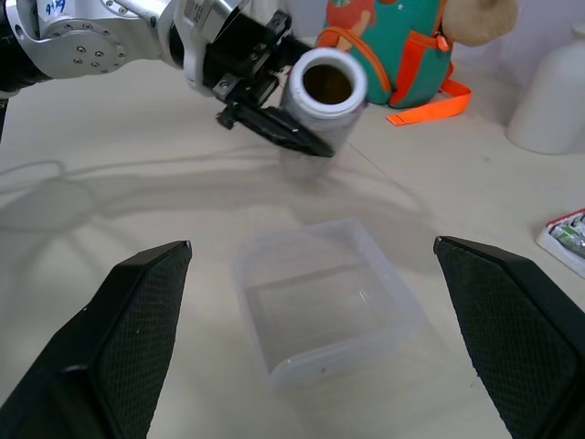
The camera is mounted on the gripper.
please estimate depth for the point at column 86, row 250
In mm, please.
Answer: about 322 mm
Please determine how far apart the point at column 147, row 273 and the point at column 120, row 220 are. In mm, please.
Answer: about 304 mm
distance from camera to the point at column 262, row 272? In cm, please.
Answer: about 30.6 cm
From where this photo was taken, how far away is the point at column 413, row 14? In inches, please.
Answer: about 18.7 in
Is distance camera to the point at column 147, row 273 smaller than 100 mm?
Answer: yes
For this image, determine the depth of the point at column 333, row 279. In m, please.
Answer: about 0.303 m
